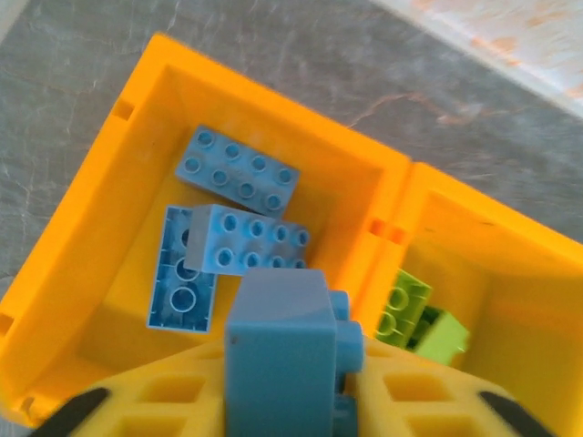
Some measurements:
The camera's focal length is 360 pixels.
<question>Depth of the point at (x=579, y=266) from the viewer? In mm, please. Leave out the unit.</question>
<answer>164</answer>
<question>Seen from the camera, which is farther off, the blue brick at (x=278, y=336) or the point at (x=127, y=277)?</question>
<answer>point at (x=127, y=277)</answer>
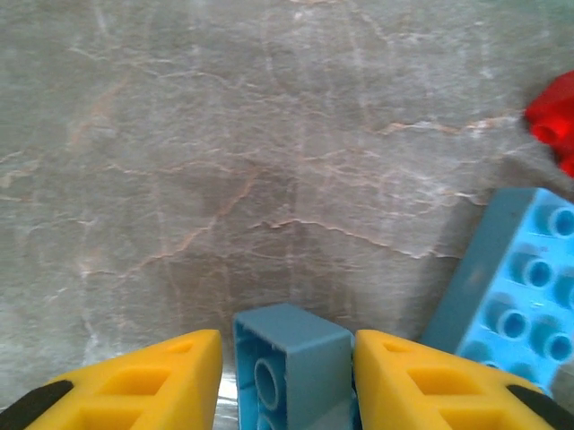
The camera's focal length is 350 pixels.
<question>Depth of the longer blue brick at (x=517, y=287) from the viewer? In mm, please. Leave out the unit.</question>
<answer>102</answer>
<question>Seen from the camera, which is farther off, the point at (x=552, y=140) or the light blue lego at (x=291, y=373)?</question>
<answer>point at (x=552, y=140)</answer>
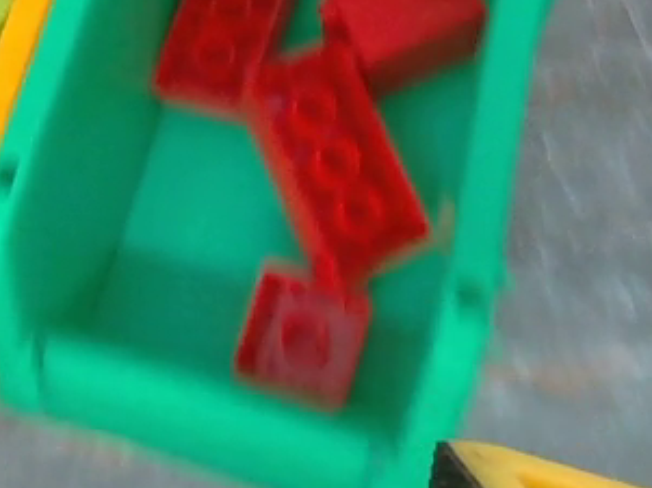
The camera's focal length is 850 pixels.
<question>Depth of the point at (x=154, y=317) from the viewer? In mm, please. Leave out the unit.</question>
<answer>268</answer>
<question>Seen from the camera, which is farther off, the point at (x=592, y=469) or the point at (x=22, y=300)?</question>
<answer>point at (x=592, y=469)</answer>
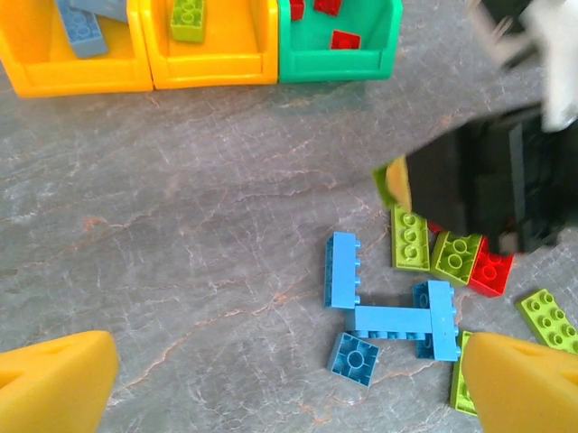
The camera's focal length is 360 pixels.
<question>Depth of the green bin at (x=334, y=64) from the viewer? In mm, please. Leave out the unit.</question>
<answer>356</answer>
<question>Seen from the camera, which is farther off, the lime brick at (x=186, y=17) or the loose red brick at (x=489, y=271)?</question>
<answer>lime brick</answer>
